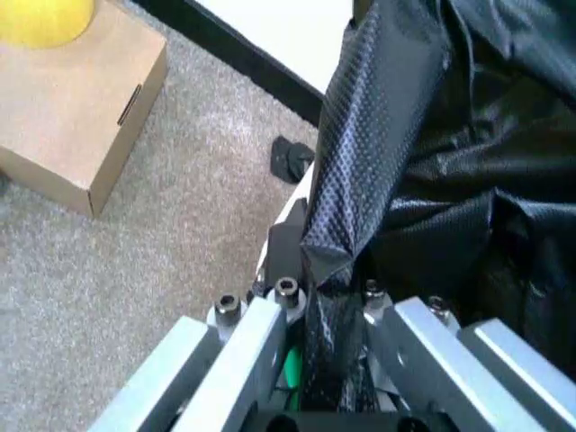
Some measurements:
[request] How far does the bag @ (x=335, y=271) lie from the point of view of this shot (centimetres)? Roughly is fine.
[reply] ~9 centimetres
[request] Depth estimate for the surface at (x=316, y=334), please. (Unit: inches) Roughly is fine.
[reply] ~4 inches
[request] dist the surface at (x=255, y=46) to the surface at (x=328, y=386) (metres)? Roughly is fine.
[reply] ~0.43 metres
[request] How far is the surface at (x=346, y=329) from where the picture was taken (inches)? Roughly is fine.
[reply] ~4 inches
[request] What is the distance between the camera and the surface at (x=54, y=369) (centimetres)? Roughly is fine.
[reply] ~27 centimetres
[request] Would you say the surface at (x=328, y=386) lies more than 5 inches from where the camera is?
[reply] Nope
